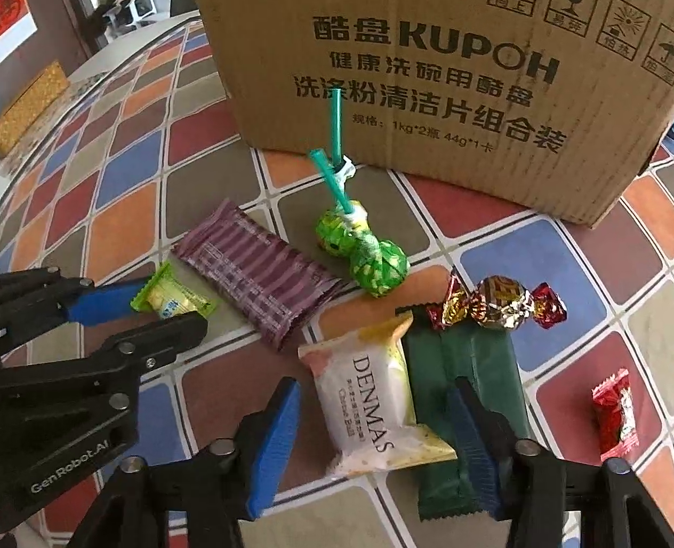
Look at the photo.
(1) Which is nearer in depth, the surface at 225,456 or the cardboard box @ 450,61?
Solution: surface at 225,456
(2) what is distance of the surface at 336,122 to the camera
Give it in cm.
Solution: 12.6
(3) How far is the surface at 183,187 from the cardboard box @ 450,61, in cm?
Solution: 18.2
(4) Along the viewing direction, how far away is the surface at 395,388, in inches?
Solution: 4.1
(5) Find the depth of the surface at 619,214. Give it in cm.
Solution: 15.6
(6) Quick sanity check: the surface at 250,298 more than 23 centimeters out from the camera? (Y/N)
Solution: N
